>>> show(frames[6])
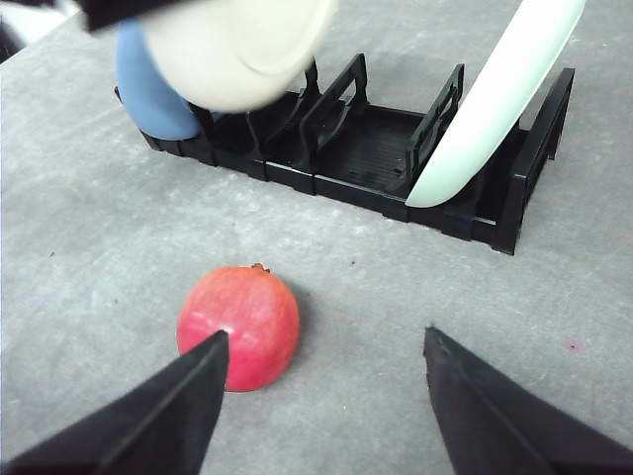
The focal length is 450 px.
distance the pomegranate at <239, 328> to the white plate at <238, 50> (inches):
7
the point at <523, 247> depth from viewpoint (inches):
13
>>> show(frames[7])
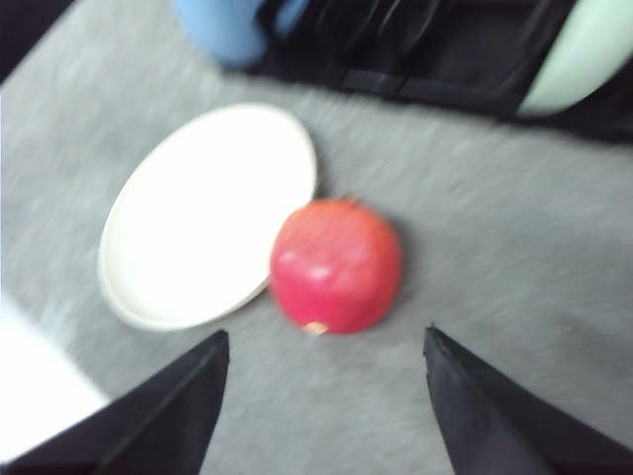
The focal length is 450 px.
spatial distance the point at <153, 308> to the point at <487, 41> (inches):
13
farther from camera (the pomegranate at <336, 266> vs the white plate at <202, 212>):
white plate
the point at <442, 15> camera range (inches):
14
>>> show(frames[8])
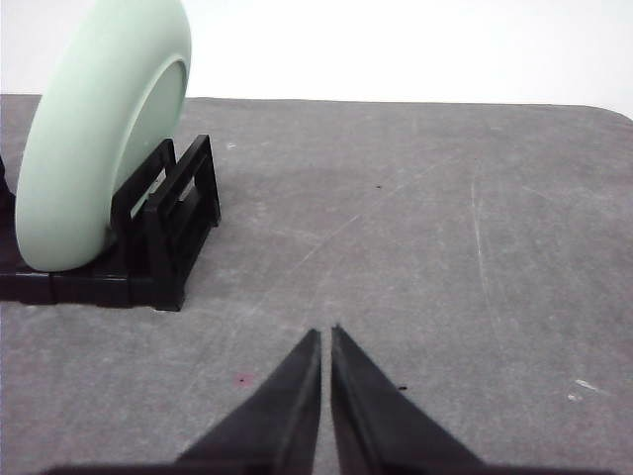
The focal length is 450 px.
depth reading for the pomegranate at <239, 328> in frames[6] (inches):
10
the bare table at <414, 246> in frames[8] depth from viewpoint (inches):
14
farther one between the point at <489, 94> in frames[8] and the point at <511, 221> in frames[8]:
point at <489, 94> in frames[8]
